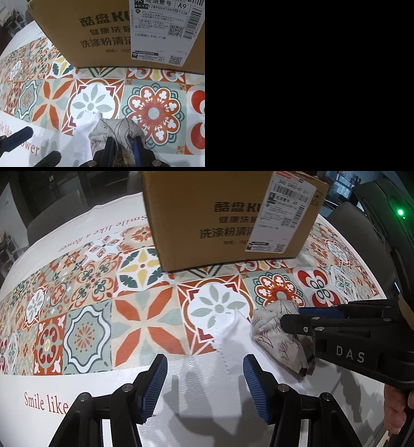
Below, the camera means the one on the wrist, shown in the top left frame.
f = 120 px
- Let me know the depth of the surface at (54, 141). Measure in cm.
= 17.1
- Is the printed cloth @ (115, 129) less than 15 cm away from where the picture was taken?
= yes
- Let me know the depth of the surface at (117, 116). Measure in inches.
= 6.1
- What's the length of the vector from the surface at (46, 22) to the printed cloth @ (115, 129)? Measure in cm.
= 15.6
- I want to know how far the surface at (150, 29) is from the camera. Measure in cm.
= 11.4
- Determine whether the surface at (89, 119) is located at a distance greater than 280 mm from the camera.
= no
